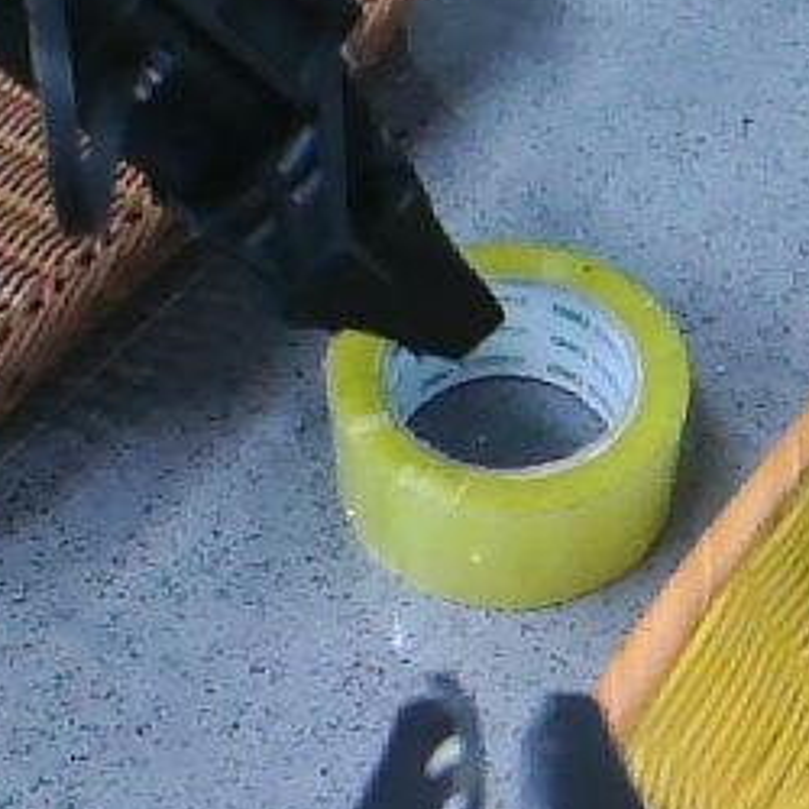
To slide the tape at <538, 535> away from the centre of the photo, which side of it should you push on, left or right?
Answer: left
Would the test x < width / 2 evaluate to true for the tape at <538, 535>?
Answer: no
